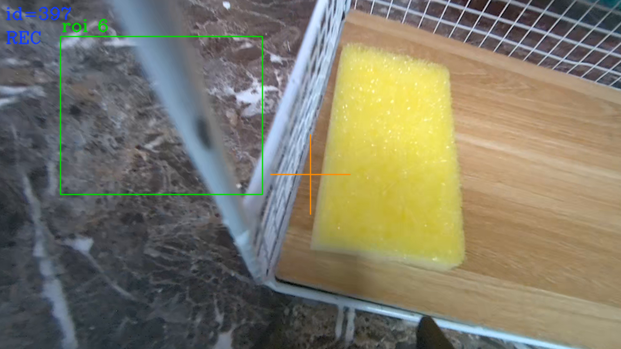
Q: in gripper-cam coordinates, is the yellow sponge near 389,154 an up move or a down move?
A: In the picture, up.
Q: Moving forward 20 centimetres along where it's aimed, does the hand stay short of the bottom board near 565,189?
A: No.
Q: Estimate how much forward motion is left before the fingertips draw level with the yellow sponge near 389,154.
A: Something like 7.1 centimetres.
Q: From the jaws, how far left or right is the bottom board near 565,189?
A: Just about 13.8 centimetres to the right.
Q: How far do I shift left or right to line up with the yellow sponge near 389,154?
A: Estimate: 2.0 centimetres to the right.
